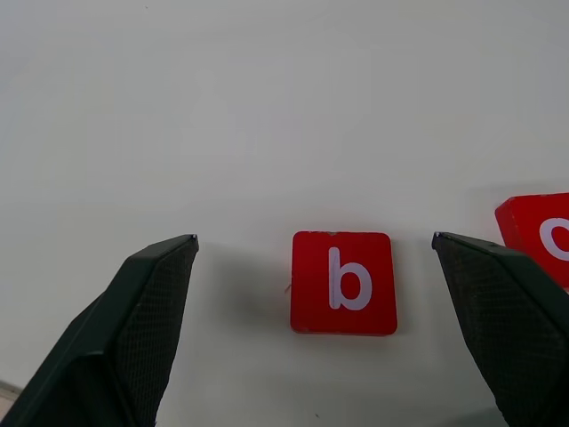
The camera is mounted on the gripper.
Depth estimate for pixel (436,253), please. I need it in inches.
4.0 inches
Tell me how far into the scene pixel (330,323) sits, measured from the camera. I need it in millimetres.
97 millimetres
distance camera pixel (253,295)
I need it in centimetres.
10.9 centimetres
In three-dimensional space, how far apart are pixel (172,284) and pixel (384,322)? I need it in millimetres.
58 millimetres
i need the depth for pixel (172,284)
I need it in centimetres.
8.1 centimetres
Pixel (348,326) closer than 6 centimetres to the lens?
nope
